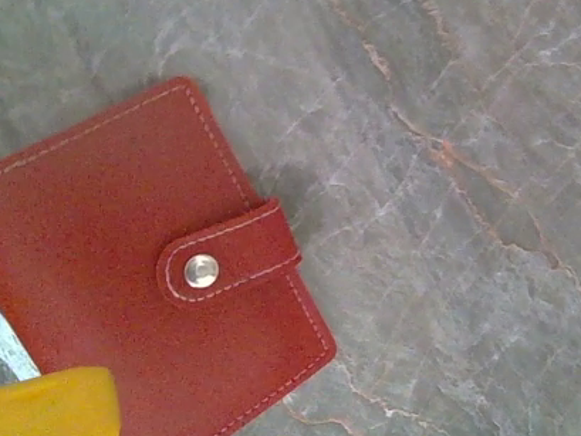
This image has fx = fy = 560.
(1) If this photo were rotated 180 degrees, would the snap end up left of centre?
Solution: no
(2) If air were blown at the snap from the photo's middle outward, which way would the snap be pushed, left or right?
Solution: left
